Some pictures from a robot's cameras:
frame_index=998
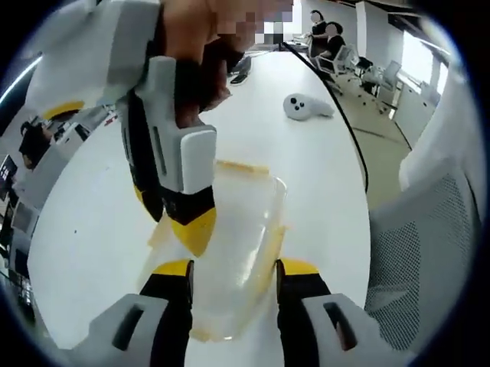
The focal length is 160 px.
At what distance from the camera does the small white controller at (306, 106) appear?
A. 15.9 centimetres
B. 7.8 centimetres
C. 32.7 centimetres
C. 32.7 centimetres
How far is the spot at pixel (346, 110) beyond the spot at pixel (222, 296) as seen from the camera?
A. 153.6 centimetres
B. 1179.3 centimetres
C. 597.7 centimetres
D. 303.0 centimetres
A. 153.6 centimetres
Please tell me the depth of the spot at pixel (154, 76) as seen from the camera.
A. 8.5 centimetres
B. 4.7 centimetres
B. 4.7 centimetres
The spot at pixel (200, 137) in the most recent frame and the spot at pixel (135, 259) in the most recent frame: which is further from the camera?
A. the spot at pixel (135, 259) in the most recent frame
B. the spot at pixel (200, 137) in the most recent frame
A. the spot at pixel (135, 259) in the most recent frame
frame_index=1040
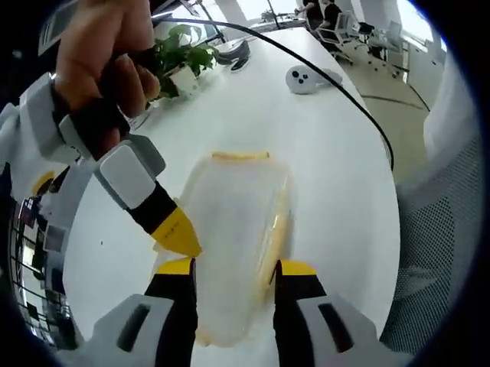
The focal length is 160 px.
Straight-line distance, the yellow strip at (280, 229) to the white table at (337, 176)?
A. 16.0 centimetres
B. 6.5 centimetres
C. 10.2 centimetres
C. 10.2 centimetres
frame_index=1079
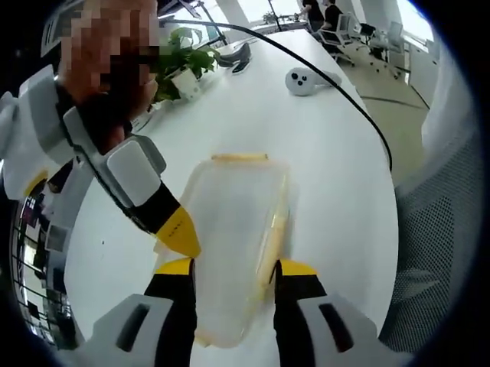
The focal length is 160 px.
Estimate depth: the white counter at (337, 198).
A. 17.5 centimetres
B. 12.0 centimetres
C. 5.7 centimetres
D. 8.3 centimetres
A. 17.5 centimetres
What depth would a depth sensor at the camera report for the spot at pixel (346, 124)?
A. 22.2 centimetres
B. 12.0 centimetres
A. 22.2 centimetres
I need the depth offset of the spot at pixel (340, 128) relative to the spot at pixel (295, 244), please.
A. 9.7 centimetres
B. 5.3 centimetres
B. 5.3 centimetres
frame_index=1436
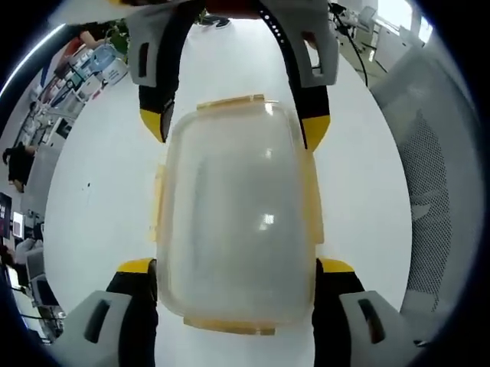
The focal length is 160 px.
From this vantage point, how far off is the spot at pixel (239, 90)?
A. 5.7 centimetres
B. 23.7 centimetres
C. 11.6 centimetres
B. 23.7 centimetres
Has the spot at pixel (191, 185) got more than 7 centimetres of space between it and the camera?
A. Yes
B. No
A. Yes
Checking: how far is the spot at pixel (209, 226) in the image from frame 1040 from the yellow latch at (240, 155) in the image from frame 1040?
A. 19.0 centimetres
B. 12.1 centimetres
B. 12.1 centimetres
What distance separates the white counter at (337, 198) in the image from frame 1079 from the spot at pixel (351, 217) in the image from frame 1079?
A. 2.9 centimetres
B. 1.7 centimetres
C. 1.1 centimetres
A. 2.9 centimetres
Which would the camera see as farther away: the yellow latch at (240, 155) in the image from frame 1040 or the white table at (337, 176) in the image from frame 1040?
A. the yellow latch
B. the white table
A. the yellow latch
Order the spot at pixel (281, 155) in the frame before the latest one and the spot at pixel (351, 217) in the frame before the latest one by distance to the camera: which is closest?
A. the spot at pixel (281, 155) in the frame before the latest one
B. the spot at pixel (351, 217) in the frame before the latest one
B. the spot at pixel (351, 217) in the frame before the latest one
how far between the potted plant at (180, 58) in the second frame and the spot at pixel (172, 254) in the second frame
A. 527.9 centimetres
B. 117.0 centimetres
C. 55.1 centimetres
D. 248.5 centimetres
C. 55.1 centimetres
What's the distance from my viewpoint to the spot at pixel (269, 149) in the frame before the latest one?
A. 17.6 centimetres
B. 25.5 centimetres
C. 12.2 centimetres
B. 25.5 centimetres
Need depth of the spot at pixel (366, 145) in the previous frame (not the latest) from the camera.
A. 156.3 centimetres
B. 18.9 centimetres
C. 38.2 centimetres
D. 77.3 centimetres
B. 18.9 centimetres
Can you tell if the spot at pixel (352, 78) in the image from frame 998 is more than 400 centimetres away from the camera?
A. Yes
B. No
B. No
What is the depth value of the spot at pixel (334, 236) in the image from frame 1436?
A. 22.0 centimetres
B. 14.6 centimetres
B. 14.6 centimetres
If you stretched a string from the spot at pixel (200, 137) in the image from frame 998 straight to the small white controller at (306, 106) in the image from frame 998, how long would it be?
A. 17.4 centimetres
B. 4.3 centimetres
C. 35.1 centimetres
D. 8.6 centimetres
C. 35.1 centimetres
